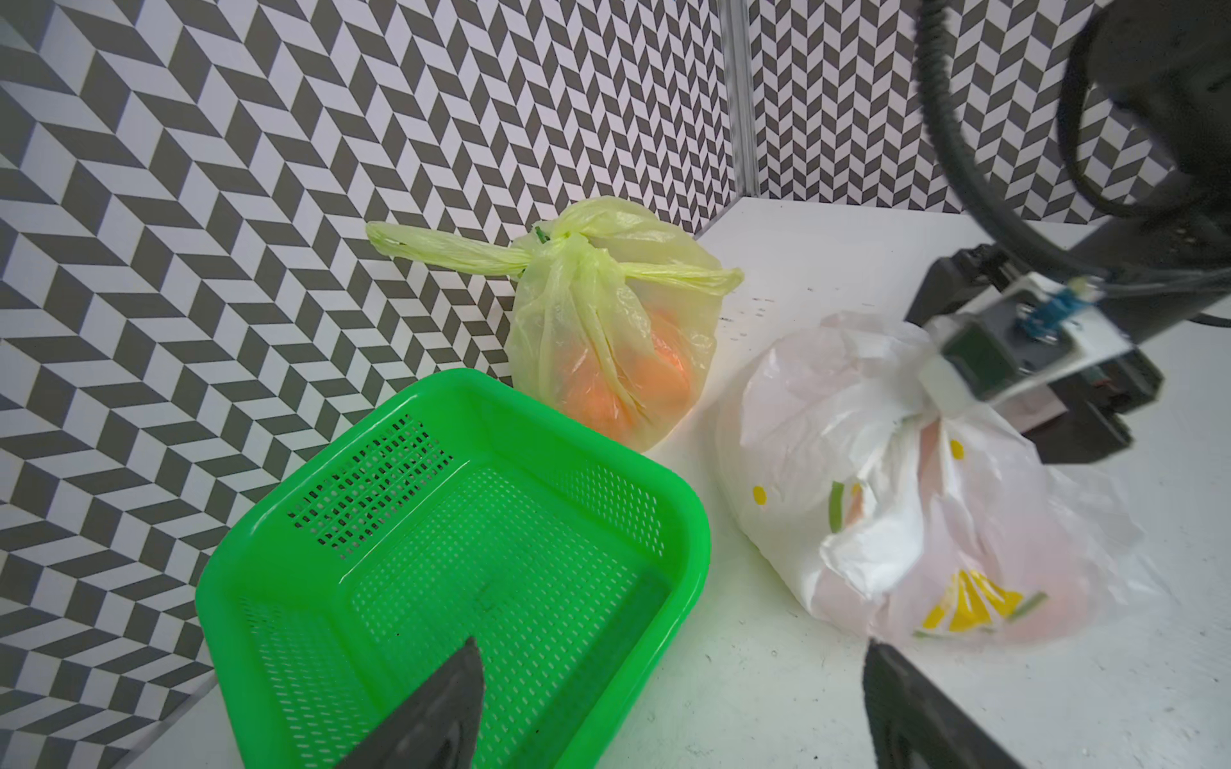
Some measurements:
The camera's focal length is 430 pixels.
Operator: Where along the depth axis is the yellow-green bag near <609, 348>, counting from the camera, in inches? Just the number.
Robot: 15.0
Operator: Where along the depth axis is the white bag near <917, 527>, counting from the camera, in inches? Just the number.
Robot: 9.2
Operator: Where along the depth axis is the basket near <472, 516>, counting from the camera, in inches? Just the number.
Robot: 17.0
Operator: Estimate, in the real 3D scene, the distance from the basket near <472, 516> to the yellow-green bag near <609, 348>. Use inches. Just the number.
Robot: 8.5
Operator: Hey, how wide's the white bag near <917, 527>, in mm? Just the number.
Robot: 143
